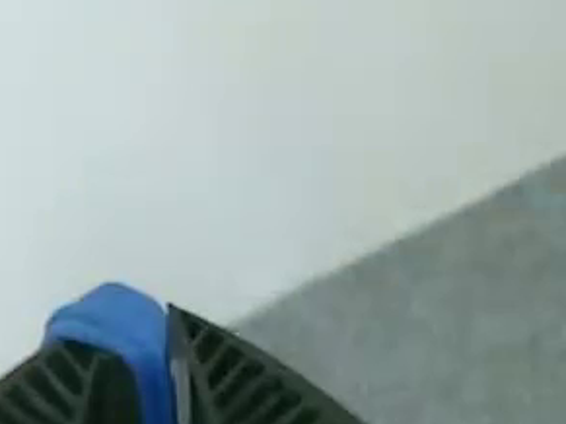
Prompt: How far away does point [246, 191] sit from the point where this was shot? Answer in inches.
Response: Roughly 23.6 in.

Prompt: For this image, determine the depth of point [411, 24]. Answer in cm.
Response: Its depth is about 61.5 cm.

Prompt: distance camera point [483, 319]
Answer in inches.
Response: I'd estimate 24.3 in.

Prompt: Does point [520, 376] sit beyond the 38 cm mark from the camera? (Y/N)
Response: Y

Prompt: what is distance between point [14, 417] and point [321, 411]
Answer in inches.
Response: My estimate is 1.4 in.

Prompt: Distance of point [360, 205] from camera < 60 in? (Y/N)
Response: Y

